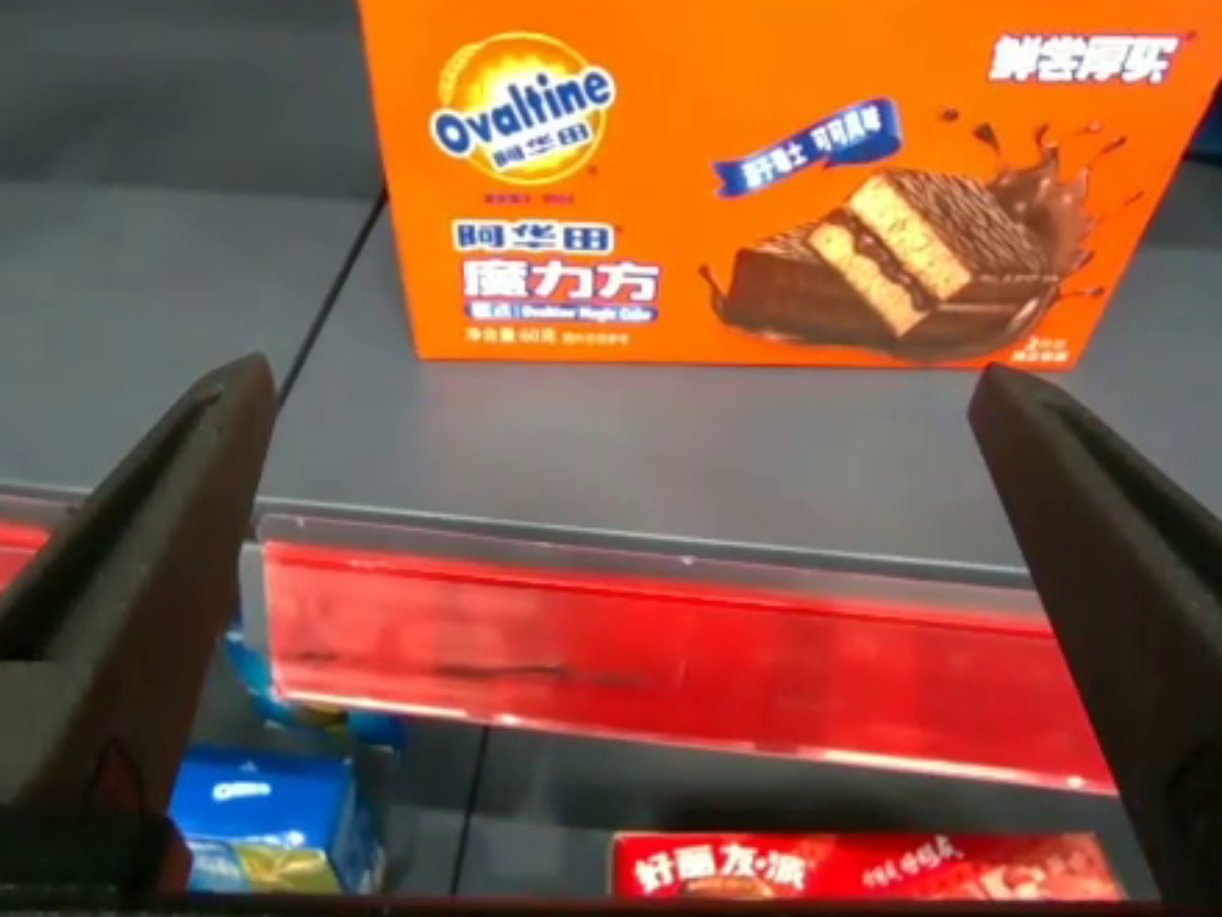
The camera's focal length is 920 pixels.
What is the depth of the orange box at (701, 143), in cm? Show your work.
Real size ≈ 17.4 cm
Endpoints: (381, 143), (1184, 143)
Size in pixels = 1184 - 381 = 803 px
Depth = focal length × real size / size in pixels = 920 × 17.4 / 803 = 19.9 cm
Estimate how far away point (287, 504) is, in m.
0.211
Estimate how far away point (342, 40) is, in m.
0.389
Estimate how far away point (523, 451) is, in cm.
22.1
